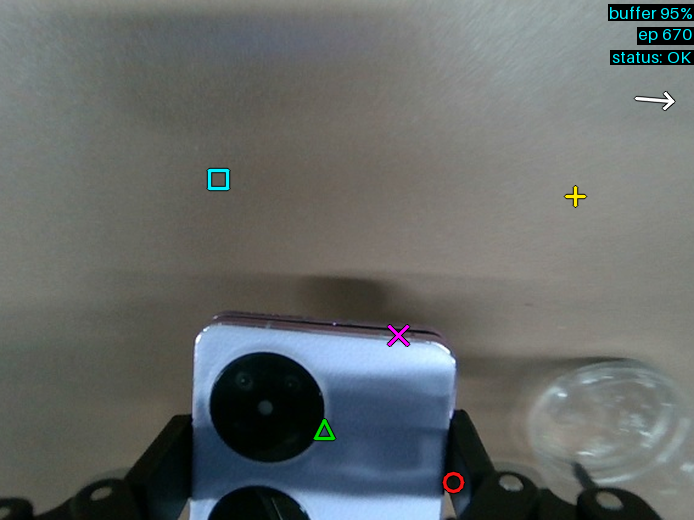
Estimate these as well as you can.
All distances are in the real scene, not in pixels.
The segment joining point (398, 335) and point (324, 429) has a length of 1.4 inches.
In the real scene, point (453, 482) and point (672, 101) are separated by 5.1 inches, point to point.
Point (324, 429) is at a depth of 5.3 inches.
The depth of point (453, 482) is 5.3 inches.
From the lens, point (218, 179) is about 6.0 inches away.
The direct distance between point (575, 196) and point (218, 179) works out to 4.6 inches.
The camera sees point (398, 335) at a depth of 5.3 inches.
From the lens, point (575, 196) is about 6.0 inches away.
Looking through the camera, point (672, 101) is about 5.5 inches away.
